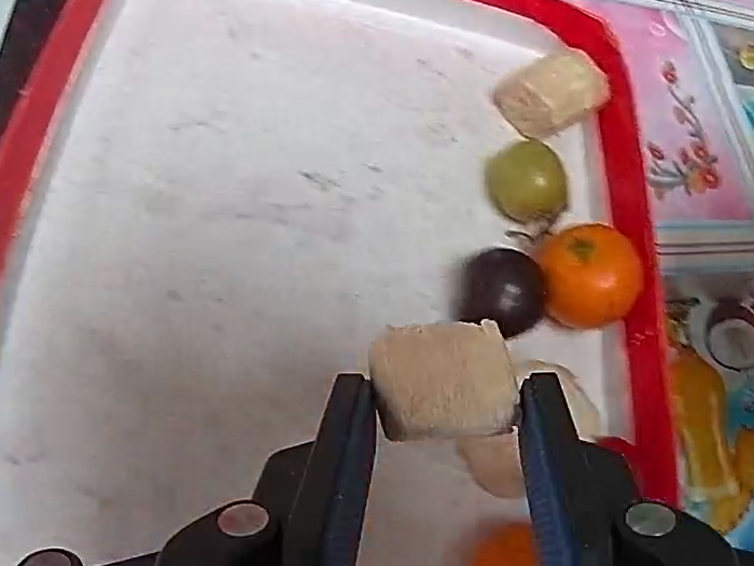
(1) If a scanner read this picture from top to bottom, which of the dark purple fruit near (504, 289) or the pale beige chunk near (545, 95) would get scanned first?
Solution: The pale beige chunk
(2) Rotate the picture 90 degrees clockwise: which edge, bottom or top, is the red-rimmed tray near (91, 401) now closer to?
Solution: Top
